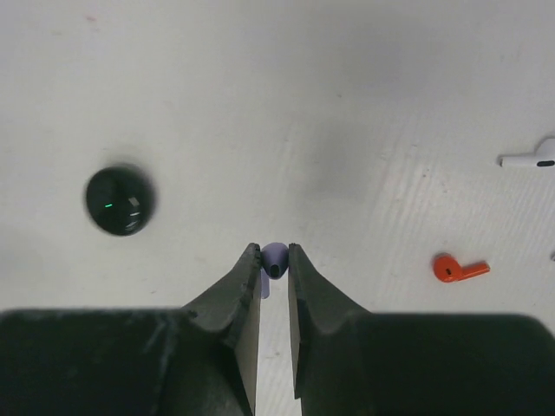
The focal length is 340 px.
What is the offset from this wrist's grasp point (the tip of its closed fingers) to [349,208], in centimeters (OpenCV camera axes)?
(4.6, -1.9, 6.7)

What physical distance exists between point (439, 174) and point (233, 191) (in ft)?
0.43

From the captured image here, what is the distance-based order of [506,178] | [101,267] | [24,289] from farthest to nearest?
[24,289] > [101,267] > [506,178]

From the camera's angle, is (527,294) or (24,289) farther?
(24,289)

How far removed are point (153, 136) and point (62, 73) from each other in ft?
0.26

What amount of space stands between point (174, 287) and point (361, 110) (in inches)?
7.21

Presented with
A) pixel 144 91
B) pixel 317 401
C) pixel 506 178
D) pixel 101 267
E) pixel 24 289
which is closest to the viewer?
pixel 317 401

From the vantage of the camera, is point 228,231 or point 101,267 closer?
point 228,231

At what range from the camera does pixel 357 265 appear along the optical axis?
8.84 inches

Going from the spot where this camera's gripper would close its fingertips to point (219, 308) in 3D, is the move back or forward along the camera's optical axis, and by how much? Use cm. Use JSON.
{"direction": "back", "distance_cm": 7.1}

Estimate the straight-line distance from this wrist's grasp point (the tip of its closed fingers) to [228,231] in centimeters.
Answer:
9.4

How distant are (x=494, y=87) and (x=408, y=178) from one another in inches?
2.63

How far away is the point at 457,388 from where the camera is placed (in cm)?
3.0

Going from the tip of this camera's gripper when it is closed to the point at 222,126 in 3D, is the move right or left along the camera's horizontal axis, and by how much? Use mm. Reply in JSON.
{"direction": "left", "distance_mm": 35}

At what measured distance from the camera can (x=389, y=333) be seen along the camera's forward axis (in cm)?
3.3

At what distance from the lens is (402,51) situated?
19.0 cm

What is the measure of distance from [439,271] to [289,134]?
0.417 ft

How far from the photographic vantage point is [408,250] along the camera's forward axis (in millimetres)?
216

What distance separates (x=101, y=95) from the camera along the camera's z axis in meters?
0.23

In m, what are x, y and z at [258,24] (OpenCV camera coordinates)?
(-0.012, -0.111, 0.201)

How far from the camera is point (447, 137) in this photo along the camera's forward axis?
196 mm

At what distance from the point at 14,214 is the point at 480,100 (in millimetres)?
343

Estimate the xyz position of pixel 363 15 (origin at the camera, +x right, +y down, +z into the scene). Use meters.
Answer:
(0.048, -0.110, 0.189)

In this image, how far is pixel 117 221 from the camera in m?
0.23

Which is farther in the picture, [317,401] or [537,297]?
[537,297]

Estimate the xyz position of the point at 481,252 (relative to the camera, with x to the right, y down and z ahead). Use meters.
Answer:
(0.126, 0.026, 0.207)

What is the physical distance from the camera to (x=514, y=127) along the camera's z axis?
188 mm
